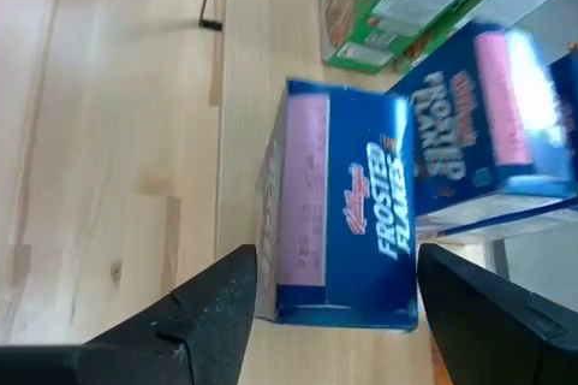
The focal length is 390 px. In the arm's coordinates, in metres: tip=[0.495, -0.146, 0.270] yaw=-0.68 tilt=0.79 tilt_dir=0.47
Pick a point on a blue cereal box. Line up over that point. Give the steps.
Blue cereal box: at (334, 230)
Spot straight below the gripper: (349, 266)
Error right in the picture ≈ -0.008 m
Error up in the picture ≈ 0.008 m
Picture right, in the arm's axes = (cos(yaw), sin(yaw)) = (cos(-0.68), sin(-0.68)) = (0.778, -0.629)
Picture up, in the arm's axes = (-sin(yaw), cos(yaw)) = (0.629, 0.778)
Move = error right × picture right + error up × picture up = -0.008 × (0.778, -0.629) + 0.008 × (0.629, 0.778) = (-0.001, 0.011) m
New position = tip + move = (0.495, -0.146) + (-0.001, 0.011) = (0.494, -0.135) m
Distance to move = √((-0.001)² + 0.011²) = 0.011 m
Lined up to begin with (within 0.02 m)? 0.011 < 0.02, so yes
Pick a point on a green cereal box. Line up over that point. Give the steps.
Green cereal box: at (377, 16)
Spot straight below the gripper: (349, 266)
Error right in the picture ≈ 0.051 m
Error up in the picture ≈ 0.155 m
Picture right, in the arm's axes = (cos(yaw), sin(yaw)) = (cos(-0.68), sin(-0.68)) = (0.778, -0.629)
Picture up, in the arm's axes = (-sin(yaw), cos(yaw)) = (0.629, 0.778)
Move = error right × picture right + error up × picture up = 0.051 × (0.778, -0.629) + 0.155 × (0.629, 0.778) = (0.137, 0.089) m
New position = tip + move = (0.495, -0.146) + (0.137, 0.089) = (0.632, -0.057) m
Distance to move = √(0.137² + 0.089²) = 0.163 m
Lined up to begin with (within 0.02 m)? 0.163 ≥ 0.02, so no
